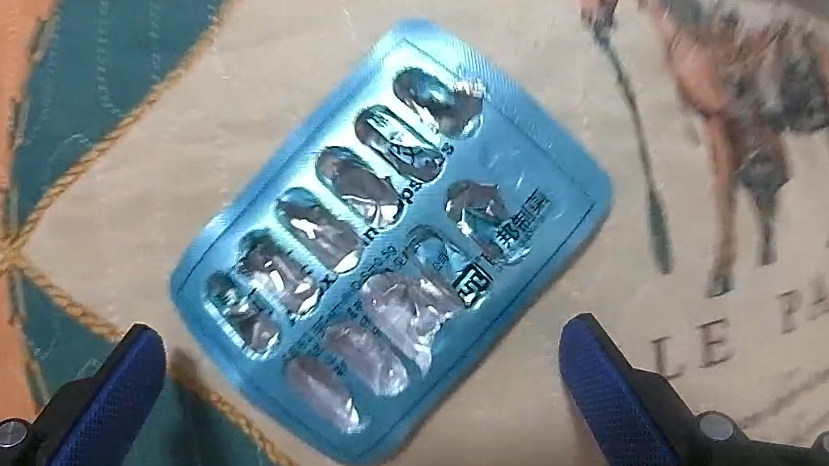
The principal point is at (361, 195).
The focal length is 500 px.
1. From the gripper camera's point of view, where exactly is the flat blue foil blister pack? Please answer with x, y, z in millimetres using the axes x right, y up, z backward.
6, -12, -109
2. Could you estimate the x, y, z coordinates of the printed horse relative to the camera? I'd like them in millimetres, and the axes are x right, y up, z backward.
98, 38, -119
